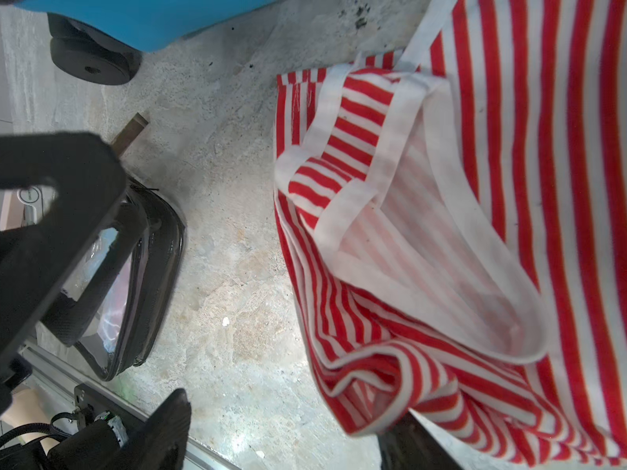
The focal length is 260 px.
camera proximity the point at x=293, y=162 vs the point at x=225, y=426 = the point at x=293, y=162
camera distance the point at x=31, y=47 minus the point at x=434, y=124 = 16.5 cm
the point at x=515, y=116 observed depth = 14.2 cm
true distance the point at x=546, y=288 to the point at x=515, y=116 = 7.7 cm
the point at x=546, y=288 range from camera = 14.1 cm
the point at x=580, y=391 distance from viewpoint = 13.8 cm
